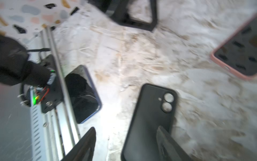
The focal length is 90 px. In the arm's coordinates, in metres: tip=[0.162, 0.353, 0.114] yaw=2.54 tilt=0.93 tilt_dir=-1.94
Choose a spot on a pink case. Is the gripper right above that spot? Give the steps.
Pink case: pixel (226, 67)
Going straight down, the gripper lands at: (140, 127)
Offset right in the image ≈ 0.171 m
Offset up in the image ≈ 0.097 m
Image right, in the arm's axes = (cos(yaw), sin(yaw)) = (cos(2.54), sin(2.54)) = (-0.824, 0.566)
Image up, in the arm's axes = (-sin(yaw), cos(yaw)) = (-0.566, -0.824)
Move = offset right × image right + offset up × image up = 0.171 × (-0.824, 0.566) + 0.097 × (-0.566, -0.824) = (-0.196, 0.017) m
Target = tip + move = (0.162, 0.353) + (-0.196, 0.017) = (-0.034, 0.370) m
Length of the move = √((-0.196)² + 0.017²) = 0.197 m
Lined up (within 0.02 m)? 0.197 ≥ 0.02, so no
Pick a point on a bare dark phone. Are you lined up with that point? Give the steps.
Bare dark phone: pixel (82, 94)
Going straight down, the gripper lands at: (140, 127)
Offset right in the image ≈ -0.148 m
Offset up in the image ≈ 0.073 m
Image right, in the arm's axes = (cos(yaw), sin(yaw)) = (cos(2.54), sin(2.54)) = (-0.824, 0.566)
Image up, in the arm's axes = (-sin(yaw), cos(yaw)) = (-0.566, -0.824)
Move = offset right × image right + offset up × image up = -0.148 × (-0.824, 0.566) + 0.073 × (-0.566, -0.824) = (0.081, -0.144) m
Target = tip + move = (0.162, 0.353) + (0.081, -0.144) = (0.243, 0.209) m
Length of the move = √(0.081² + (-0.144)²) = 0.165 m
Lined up (within 0.02 m)? 0.165 ≥ 0.02, so no
